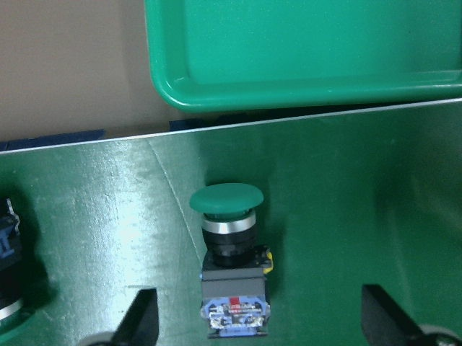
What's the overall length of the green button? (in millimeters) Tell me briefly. Approximately 39 mm.
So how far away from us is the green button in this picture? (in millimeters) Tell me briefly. I'd say 174 mm.
